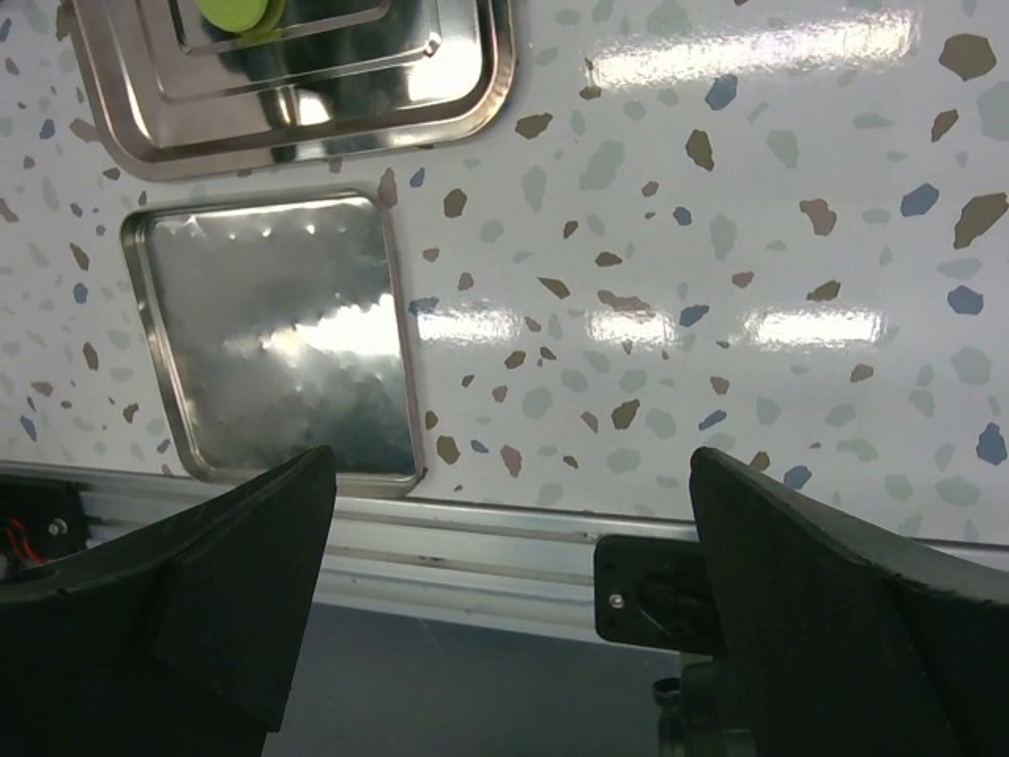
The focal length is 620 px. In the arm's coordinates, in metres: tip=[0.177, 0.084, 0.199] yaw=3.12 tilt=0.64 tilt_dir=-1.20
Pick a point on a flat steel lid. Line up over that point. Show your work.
Flat steel lid: at (276, 331)
Where the gripper would land: (617, 320)
Error right in the picture ≈ -0.212 m
Error up in the picture ≈ -0.017 m
Picture right, in the arm's axes = (cos(yaw), sin(yaw)) = (cos(3.12), sin(3.12)) = (-1.000, 0.022)
Picture up, in the arm's axes = (-sin(yaw), cos(yaw)) = (-0.022, -1.000)
Move = error right * picture right + error up * picture up = -0.212 * (-1.000, 0.022) + (-0.017) * (-0.022, -1.000) = (0.212, 0.012) m
Target = tip + move = (0.177, 0.084) + (0.212, 0.012) = (0.389, 0.096) m
Distance to move = sqrt(0.212^2 + 0.012^2) = 0.212 m
Lined up already (within 0.02 m)? 0.212 >= 0.02, so no
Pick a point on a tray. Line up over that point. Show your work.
Tray: at (316, 95)
Where the gripper would land: (617, 320)
Error right in the picture ≈ -0.167 m
Error up in the picture ≈ 0.116 m
Picture right, in the arm's axes = (cos(yaw), sin(yaw)) = (cos(3.12), sin(3.12)) = (-1.000, 0.022)
Picture up, in the arm's axes = (-sin(yaw), cos(yaw)) = (-0.022, -1.000)
Move = error right * picture right + error up * picture up = -0.167 * (-1.000, 0.022) + 0.116 * (-0.022, -1.000) = (0.164, -0.120) m
Target = tip + move = (0.177, 0.084) + (0.164, -0.120) = (0.341, -0.036) m
Distance to move = sqrt(0.164^2 + (-0.120)^2) = 0.203 m
Lined up already (within 0.02 m)? 0.203 >= 0.02, so no
